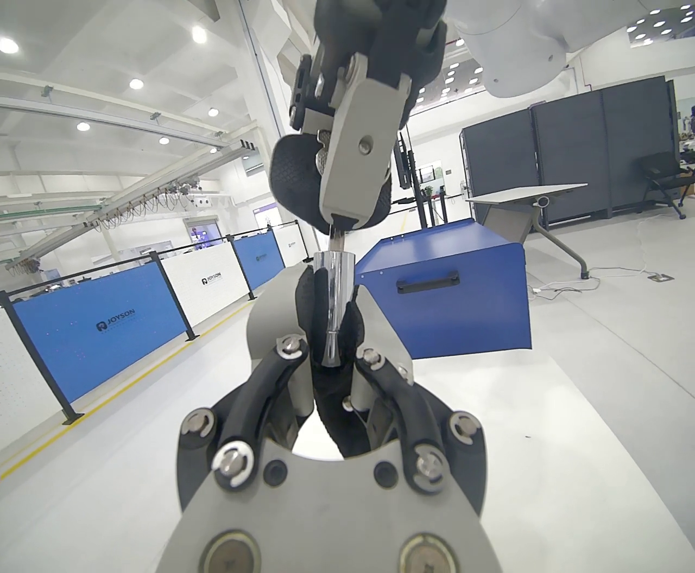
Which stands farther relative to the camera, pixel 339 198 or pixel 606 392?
pixel 606 392

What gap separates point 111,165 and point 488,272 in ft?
22.14

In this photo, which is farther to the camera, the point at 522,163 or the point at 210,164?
the point at 210,164

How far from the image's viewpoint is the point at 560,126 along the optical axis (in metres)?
3.10

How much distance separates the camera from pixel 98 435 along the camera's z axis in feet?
5.93

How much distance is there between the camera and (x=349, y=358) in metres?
0.11

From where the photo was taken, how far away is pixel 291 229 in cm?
637.9

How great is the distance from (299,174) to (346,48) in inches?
1.84

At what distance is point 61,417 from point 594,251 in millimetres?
5392

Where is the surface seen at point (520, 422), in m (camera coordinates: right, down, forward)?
(0.285, 0.199, 0.378)

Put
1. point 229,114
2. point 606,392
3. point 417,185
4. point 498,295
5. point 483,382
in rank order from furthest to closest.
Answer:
1. point 229,114
2. point 417,185
3. point 606,392
4. point 498,295
5. point 483,382

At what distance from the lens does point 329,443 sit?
0.45 meters

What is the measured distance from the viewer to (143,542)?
0.95 meters

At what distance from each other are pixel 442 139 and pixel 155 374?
6512 millimetres

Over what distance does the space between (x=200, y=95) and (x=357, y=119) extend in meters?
6.10

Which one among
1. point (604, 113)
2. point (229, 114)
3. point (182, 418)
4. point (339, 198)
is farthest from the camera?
point (229, 114)

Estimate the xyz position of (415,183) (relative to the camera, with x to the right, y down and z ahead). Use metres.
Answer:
(0.819, -1.065, 2.550)

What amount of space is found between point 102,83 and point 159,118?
1011 millimetres

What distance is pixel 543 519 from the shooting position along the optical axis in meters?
0.25

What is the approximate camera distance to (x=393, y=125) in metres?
0.09

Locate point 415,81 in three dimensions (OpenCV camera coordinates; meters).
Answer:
(0.030, -0.077, 0.092)

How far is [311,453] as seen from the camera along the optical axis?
43.5cm

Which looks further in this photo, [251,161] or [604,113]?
[251,161]
